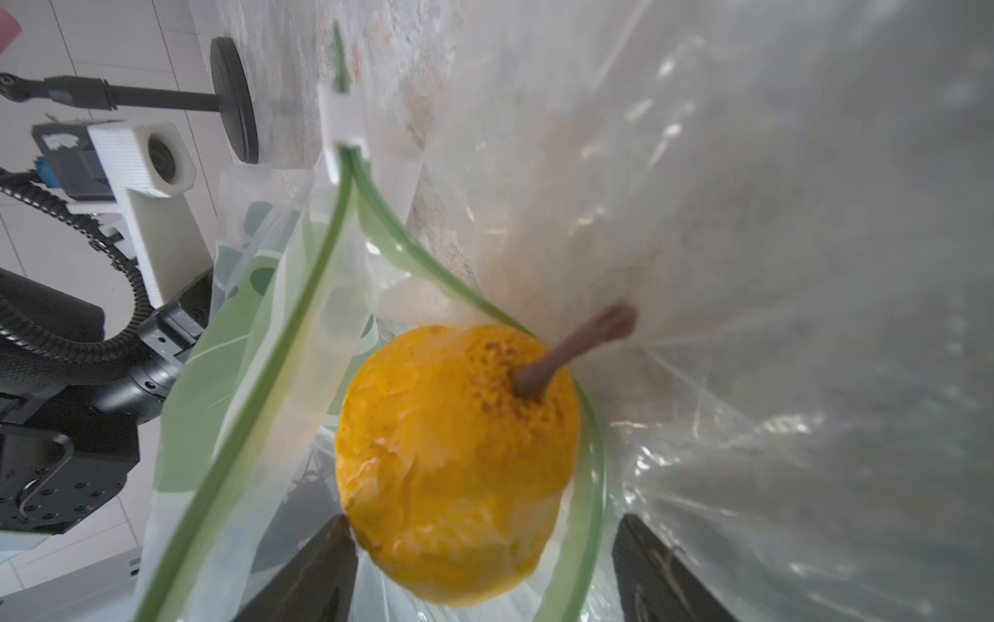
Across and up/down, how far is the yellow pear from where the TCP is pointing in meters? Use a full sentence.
In its own frame, the gripper should go toward the yellow pear by 0.006 m left and 0.031 m up.
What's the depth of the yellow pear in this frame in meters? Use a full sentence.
The range from the camera to the yellow pear is 0.073 m.
